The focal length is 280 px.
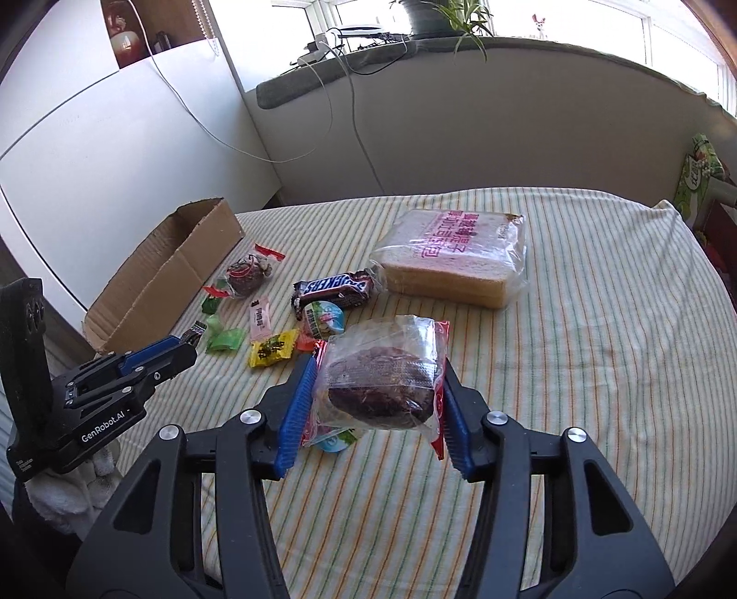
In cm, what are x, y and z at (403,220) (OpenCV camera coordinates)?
(2.8, -6.0, 23.7)

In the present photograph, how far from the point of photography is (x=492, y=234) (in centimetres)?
18.6

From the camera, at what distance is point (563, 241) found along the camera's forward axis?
0.702ft

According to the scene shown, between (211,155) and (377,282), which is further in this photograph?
(211,155)

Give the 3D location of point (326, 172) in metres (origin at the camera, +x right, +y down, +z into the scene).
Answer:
(-0.117, -0.313, 0.698)

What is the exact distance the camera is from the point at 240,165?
61.9 centimetres

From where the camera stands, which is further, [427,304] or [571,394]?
[427,304]

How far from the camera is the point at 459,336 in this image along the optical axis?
189mm

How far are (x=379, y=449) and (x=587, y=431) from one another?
0.127 m

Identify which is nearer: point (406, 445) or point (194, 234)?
point (406, 445)

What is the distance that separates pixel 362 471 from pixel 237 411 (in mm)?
108

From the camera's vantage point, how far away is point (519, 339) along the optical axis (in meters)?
0.171

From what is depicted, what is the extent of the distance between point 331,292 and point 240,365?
0.334 ft

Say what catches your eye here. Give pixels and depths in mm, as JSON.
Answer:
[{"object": "tablecloth", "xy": [575, 323], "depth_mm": 163}, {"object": "dark cake", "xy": [382, 373], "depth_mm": 91}, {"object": "yellow candy", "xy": [271, 348], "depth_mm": 212}, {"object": "bread", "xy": [453, 257], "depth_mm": 182}, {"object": "jelly cup", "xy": [322, 318], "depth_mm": 209}, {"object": "cardboard box", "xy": [170, 271], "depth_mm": 259}]

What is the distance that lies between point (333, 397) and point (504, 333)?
136 mm

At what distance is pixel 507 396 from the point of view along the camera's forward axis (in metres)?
0.149

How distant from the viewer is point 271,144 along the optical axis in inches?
26.40

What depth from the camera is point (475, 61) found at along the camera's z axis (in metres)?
0.395
